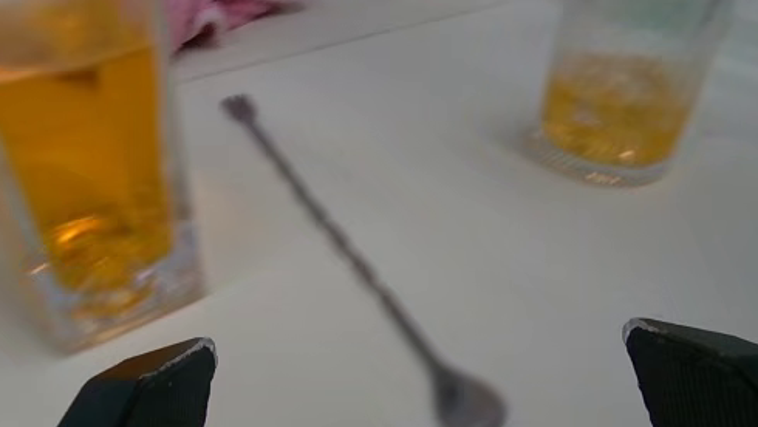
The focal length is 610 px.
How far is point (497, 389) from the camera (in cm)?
18.1
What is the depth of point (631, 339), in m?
0.10
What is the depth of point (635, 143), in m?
0.28
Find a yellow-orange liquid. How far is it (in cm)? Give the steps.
Pixel: (614, 109)
Endpoints: (543, 102), (686, 116)
Apparent size = √((686 − 543)² + (116 − 102)²) = 144 px
Physical size ≈ 6.4 cm
Depth = focal length × physical size / apparent size = 610 × 6.4 / 144 = 27.1 cm
